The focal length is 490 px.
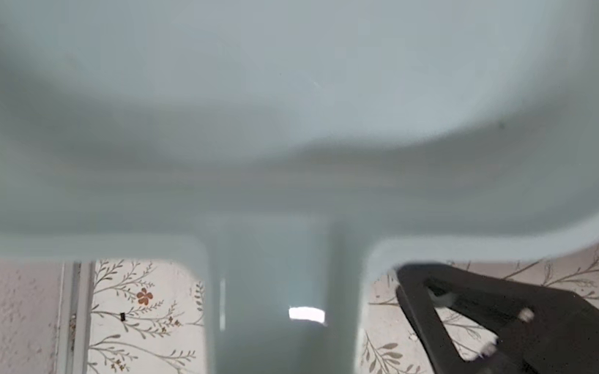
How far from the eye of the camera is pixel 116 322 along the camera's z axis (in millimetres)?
433

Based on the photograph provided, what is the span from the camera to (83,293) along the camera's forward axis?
44.5 centimetres

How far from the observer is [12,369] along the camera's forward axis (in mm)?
440

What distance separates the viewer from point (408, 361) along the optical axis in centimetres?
38.2

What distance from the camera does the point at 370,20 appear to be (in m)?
0.071

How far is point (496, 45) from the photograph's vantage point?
73 millimetres

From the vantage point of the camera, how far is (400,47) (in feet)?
0.239

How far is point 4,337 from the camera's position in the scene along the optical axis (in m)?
0.431

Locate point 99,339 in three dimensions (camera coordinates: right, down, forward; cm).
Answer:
(-17.8, 12.5, 43.3)

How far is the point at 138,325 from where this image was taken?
0.429m
